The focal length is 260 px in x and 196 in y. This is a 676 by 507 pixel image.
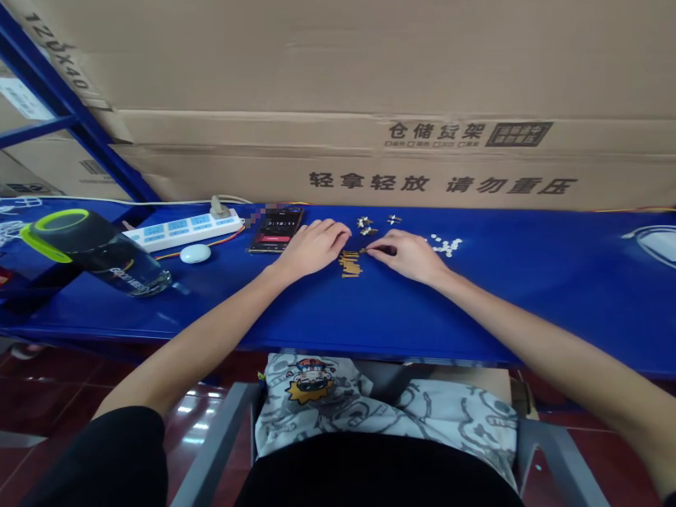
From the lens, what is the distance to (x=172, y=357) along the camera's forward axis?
27.8 cm

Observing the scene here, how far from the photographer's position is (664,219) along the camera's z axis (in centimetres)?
53.5

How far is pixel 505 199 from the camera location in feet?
1.734

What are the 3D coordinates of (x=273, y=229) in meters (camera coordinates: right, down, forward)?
(-0.124, -0.061, 0.501)

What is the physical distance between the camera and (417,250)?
0.379 meters

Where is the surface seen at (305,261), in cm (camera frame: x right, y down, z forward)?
(-4.8, 1.5, 38.3)

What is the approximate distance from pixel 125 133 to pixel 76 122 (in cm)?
7.3

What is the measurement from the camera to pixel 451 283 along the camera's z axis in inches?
13.83

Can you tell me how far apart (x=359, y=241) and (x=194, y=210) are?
0.410m

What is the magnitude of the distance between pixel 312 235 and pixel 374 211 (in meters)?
0.215

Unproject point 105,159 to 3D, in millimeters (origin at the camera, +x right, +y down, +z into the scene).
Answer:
(-439, -236, 490)

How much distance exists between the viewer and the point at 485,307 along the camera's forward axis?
317 millimetres

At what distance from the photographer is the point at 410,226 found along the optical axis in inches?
22.80

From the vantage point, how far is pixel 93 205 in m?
0.568

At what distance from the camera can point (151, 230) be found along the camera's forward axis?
19.43 inches

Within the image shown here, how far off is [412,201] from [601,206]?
1.201 ft

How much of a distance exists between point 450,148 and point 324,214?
272 mm

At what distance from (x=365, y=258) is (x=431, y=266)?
0.376ft
